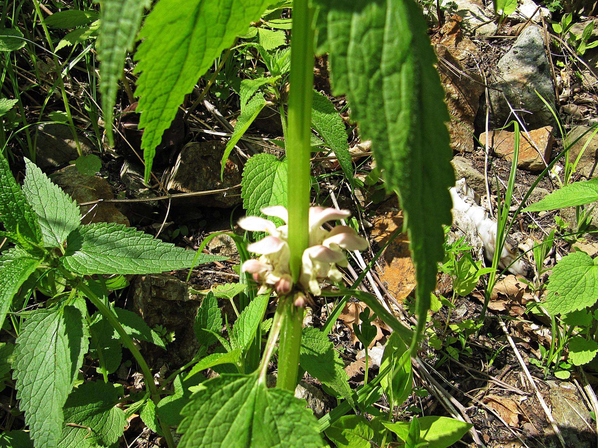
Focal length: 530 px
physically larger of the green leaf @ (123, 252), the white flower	the green leaf
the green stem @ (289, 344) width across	0.7 centimetres
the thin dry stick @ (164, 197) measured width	0.3 centimetres
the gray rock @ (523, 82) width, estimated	5.5 centimetres
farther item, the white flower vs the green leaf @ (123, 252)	the green leaf
